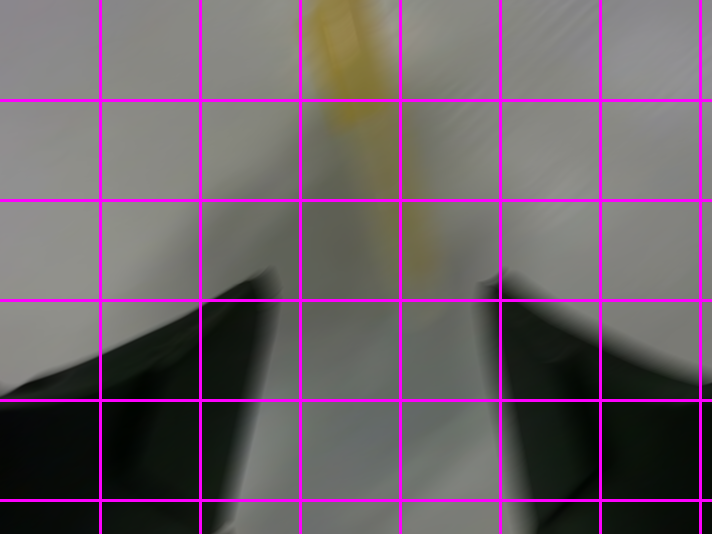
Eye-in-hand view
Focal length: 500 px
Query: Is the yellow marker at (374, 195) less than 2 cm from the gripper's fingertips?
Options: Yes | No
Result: No
